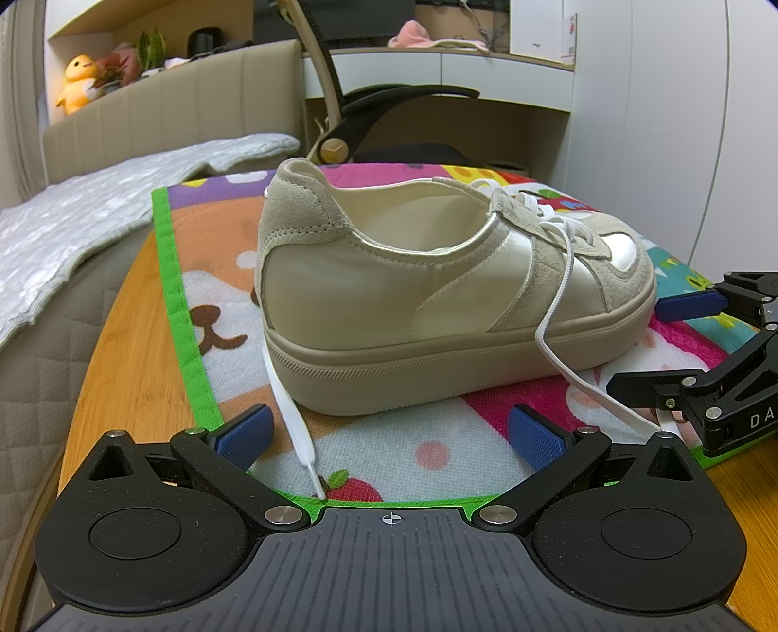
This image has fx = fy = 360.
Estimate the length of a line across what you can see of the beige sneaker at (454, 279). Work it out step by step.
Physical size ≈ 10.0 cm
Opposite edges: (438, 399), (468, 185)
Size in pixels = sqrt((468 - 438)^2 + (399 - 185)^2) = 216 px
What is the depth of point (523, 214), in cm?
15.0
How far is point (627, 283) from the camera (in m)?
0.153
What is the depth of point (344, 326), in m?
0.132
